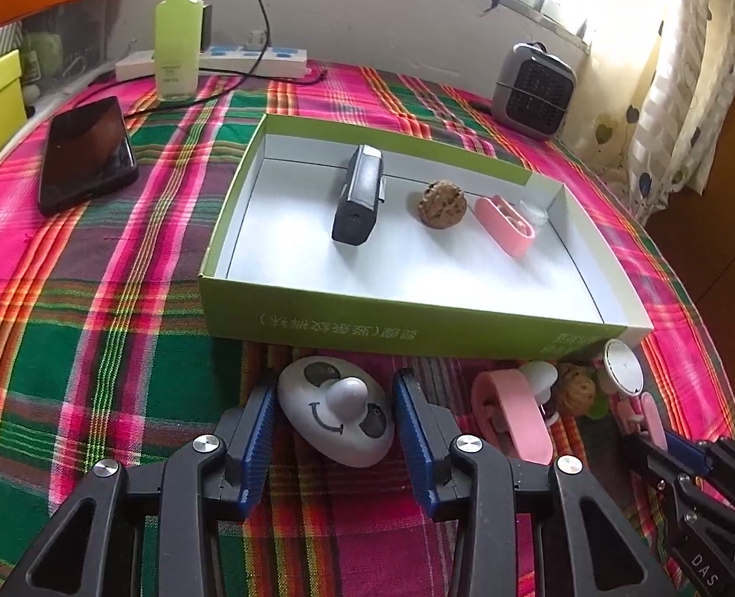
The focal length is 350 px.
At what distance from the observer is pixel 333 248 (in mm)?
175

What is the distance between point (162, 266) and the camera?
14.3 cm

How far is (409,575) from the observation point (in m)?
0.09

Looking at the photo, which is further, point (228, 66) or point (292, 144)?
point (228, 66)

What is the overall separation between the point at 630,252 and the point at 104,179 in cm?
47.2

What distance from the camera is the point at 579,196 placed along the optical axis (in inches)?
13.31

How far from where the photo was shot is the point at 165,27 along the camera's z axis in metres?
0.20

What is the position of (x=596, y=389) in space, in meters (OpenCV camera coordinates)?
(0.122, 0.048, 0.148)

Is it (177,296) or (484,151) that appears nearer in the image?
(177,296)

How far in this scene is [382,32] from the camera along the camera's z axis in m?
0.48

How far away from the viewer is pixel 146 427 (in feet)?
0.33

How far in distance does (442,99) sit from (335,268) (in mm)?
397

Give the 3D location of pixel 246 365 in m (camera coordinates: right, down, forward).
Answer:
(-0.047, 0.027, 0.127)

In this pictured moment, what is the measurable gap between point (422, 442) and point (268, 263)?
0.367 feet

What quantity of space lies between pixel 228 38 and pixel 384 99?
32.7 cm

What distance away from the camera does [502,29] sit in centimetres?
48.3

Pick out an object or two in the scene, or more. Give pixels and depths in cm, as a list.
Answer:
- white smiley toy [333,422]: 10.3 cm
- green box [392,323]: 12.4 cm
- plaid cloth [56,356]: 10.0 cm
